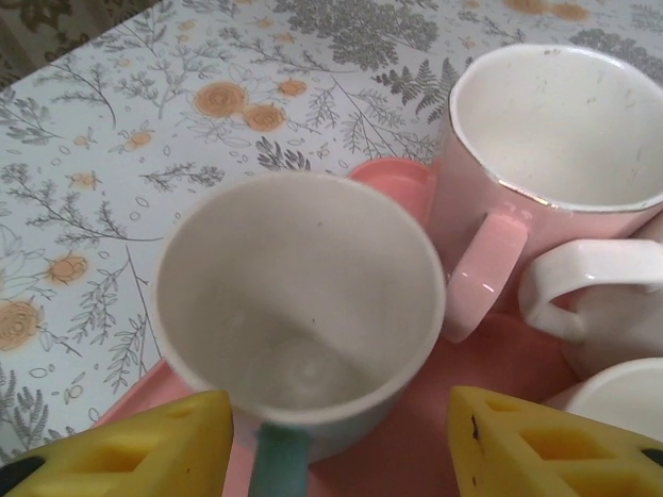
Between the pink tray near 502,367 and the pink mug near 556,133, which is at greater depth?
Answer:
The pink tray
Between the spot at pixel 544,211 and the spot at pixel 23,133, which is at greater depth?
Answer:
The spot at pixel 23,133
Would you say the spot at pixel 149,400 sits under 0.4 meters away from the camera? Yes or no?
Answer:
Yes
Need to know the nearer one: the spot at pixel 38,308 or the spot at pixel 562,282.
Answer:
The spot at pixel 562,282
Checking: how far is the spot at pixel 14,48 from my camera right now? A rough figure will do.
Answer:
~0.38 meters
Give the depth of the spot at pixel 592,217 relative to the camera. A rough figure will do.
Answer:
~0.12 meters
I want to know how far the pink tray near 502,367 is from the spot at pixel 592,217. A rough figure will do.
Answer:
~0.11 meters
